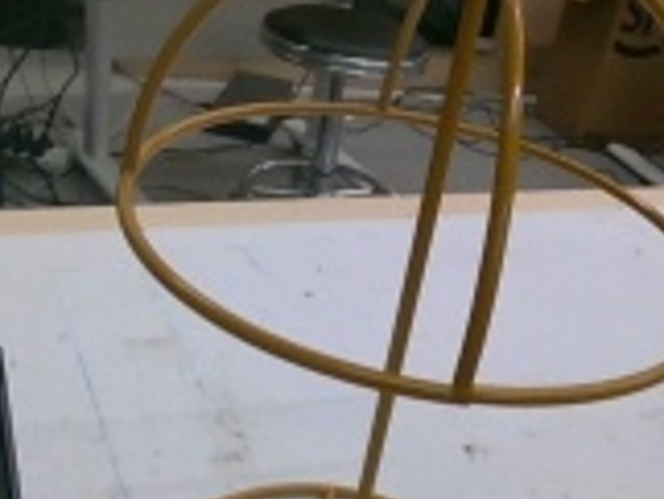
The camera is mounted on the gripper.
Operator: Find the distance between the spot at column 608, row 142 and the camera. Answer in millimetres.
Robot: 2724
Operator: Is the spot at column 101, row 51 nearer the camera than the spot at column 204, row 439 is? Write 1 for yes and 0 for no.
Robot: 0
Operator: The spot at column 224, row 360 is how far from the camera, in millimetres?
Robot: 467
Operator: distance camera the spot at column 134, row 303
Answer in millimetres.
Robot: 505
